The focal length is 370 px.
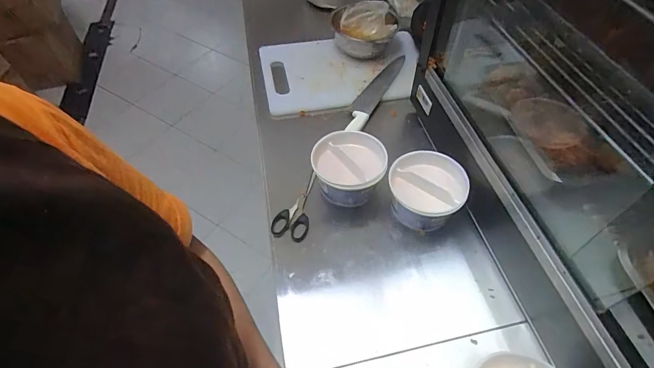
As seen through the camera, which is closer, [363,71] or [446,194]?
[446,194]

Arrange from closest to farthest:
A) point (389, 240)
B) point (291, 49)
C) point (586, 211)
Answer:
point (586, 211)
point (389, 240)
point (291, 49)

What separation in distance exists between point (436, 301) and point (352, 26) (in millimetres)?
606

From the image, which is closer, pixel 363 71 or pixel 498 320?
pixel 498 320

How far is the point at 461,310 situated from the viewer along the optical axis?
539 mm

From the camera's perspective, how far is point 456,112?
620 millimetres

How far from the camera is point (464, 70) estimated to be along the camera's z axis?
0.73 metres

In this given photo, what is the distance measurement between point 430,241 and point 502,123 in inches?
10.22

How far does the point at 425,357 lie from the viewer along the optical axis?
0.50m

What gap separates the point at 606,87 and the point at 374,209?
0.37m

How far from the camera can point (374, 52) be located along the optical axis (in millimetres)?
863

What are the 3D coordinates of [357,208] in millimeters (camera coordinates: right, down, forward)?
(54, 43, 653)

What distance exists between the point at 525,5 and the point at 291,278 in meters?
0.61

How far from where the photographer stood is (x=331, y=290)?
56.8 centimetres

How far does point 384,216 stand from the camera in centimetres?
63.8

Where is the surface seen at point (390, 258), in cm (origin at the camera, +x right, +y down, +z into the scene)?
(10.4, 12.1, 59.9)

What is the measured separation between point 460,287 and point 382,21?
613 millimetres

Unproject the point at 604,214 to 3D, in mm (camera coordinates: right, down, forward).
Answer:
(373, 42, 481)

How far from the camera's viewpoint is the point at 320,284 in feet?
1.88

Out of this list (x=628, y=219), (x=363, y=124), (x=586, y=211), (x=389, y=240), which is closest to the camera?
(x=628, y=219)

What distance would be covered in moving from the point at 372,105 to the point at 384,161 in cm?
21.3

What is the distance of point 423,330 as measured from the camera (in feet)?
1.73

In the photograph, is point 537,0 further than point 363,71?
No
